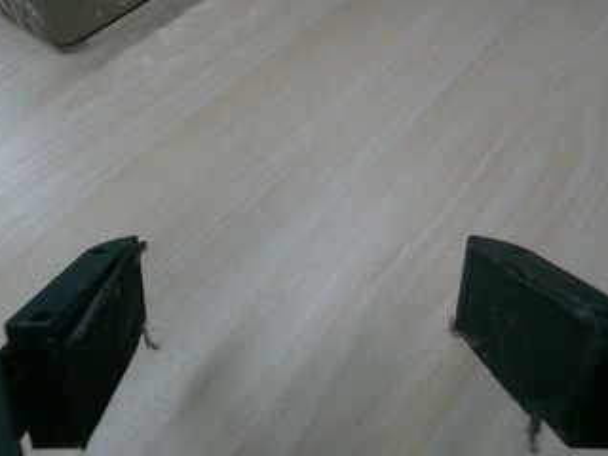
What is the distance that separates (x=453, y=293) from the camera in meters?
0.14

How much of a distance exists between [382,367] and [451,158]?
8.8 cm

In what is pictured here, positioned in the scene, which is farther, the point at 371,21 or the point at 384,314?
the point at 371,21

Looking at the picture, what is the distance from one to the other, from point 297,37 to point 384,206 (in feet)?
0.37

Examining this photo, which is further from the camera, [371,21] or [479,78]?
[371,21]

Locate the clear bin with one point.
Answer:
(69, 21)

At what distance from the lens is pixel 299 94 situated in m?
0.19

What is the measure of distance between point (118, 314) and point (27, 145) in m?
0.14

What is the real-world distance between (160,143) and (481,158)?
0.13 metres

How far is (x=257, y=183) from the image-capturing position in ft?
0.53

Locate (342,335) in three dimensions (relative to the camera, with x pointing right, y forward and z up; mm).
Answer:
(12, 128, -33)

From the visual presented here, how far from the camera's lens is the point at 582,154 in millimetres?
168

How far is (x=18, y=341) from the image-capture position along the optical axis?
2.34 inches

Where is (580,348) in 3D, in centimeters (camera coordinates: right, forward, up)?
(4.2, 6.7, -1.9)

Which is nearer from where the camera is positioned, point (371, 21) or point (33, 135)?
point (33, 135)

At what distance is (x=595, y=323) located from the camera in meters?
0.07

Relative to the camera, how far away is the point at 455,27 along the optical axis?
0.22 metres

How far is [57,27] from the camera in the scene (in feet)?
0.66
